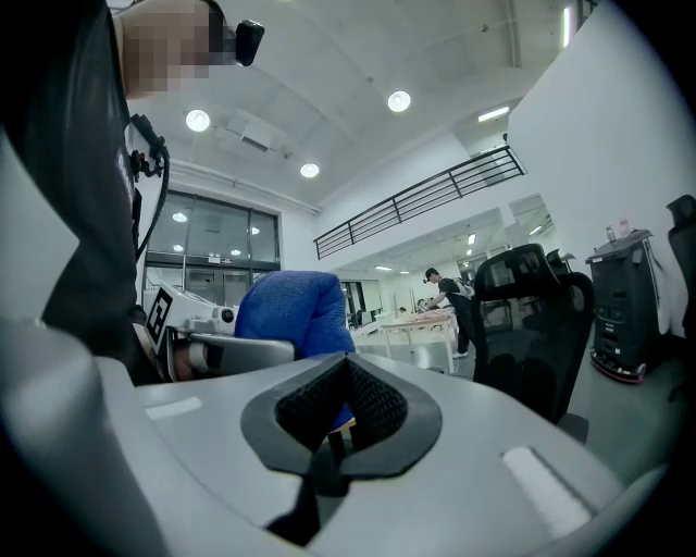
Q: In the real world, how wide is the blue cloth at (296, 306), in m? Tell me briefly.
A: Something like 0.063 metres.
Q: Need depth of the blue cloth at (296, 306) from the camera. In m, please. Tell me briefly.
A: 0.127 metres or so.
